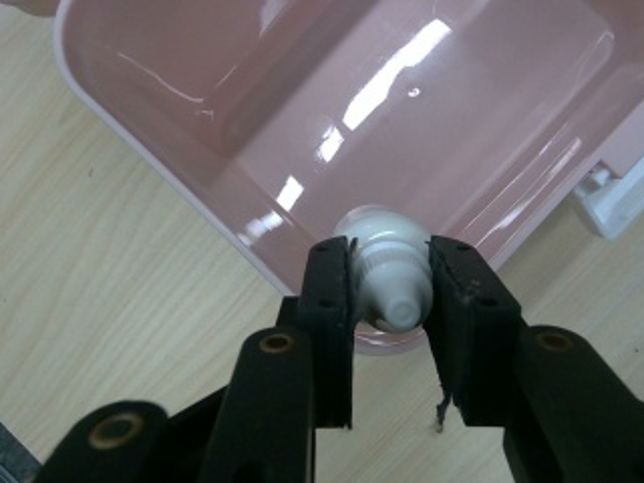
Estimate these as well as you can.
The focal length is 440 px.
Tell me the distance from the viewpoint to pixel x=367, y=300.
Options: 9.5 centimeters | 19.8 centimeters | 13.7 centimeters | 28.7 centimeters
9.5 centimeters
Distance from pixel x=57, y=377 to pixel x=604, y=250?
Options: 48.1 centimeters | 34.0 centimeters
34.0 centimeters
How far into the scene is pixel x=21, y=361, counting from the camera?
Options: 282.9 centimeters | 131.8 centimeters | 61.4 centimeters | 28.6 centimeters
28.6 centimeters
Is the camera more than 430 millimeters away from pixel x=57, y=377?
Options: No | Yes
No
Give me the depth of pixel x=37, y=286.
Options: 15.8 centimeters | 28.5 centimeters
28.5 centimeters
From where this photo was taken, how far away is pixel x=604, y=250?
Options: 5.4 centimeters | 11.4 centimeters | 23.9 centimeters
23.9 centimeters
